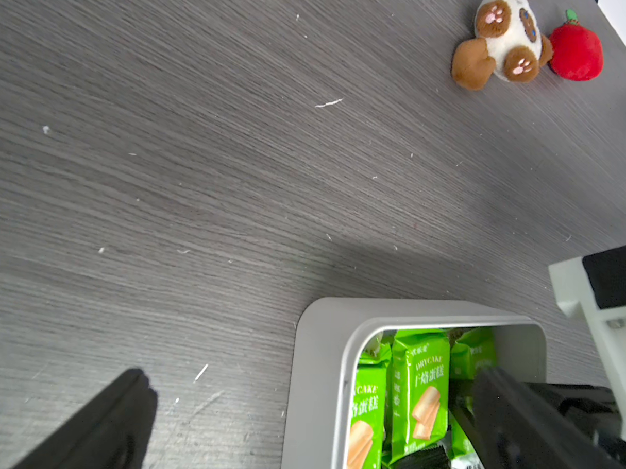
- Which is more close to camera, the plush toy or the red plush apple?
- The plush toy is closer to the camera.
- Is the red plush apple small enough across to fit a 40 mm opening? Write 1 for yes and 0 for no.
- 0
